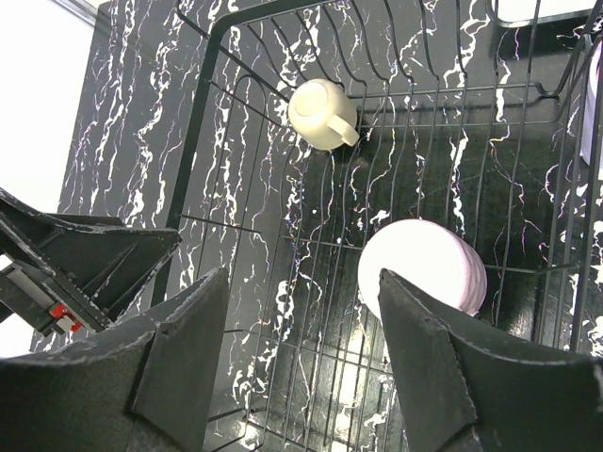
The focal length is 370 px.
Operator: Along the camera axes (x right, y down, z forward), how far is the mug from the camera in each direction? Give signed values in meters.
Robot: (0.016, -0.116, 0.367)
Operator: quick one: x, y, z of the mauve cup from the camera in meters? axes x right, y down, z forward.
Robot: (0.085, 0.028, 0.263)
